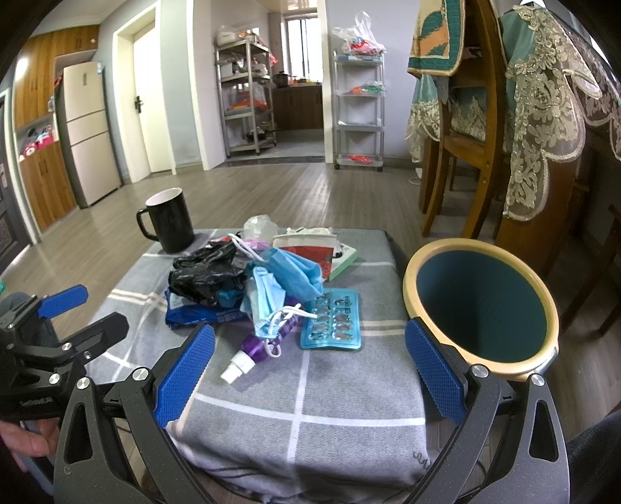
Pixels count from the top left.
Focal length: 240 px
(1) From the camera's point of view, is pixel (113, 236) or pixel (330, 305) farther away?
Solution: pixel (113, 236)
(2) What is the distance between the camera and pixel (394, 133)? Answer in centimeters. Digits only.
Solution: 150.3
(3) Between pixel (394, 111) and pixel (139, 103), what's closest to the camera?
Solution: pixel (394, 111)
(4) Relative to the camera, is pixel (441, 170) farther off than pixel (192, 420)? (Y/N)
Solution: Y
